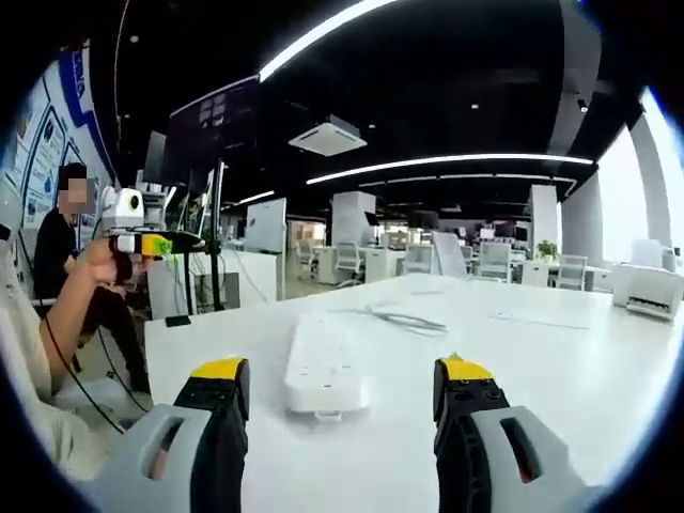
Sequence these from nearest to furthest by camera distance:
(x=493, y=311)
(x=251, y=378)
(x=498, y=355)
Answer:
(x=251, y=378)
(x=498, y=355)
(x=493, y=311)

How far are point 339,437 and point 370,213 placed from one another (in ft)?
15.830

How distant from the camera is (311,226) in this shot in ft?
16.444

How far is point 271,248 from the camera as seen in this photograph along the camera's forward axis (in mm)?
2462

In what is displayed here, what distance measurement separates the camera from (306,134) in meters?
2.897

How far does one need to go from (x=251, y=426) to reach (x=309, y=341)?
0.129 meters

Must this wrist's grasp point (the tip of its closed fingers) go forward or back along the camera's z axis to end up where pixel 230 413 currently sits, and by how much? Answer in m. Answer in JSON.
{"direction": "back", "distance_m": 0.069}

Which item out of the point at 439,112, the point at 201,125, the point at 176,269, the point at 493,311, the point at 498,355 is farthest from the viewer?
the point at 439,112

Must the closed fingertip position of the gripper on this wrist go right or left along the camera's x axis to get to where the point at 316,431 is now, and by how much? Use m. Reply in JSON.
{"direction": "left", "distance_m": 0.031}

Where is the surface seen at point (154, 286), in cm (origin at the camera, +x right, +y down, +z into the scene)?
(-136.8, 19.6, 122.0)

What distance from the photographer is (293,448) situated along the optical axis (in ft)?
0.399

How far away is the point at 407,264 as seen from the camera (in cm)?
373.4

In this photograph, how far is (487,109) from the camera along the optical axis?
6.705 feet

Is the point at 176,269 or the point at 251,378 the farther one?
the point at 176,269

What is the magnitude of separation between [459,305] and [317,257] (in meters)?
4.290

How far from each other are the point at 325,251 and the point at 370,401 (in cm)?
430.6

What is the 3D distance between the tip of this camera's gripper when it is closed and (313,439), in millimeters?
92

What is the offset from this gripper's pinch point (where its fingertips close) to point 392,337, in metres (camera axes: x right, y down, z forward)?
(0.074, 0.072, 0.224)

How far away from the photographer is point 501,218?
4364 millimetres

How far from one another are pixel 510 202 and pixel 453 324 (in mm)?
5543

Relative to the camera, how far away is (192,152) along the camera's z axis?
786 millimetres

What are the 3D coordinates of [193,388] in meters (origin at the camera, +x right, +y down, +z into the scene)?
(-0.061, 0.053, 0.067)

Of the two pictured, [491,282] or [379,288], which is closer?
[379,288]

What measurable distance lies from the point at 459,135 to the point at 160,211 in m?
5.623

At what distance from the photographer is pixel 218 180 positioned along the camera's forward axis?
0.873 m

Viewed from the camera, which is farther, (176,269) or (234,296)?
(234,296)

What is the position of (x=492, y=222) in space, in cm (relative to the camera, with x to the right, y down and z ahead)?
(361.6, -89.6, 447.5)
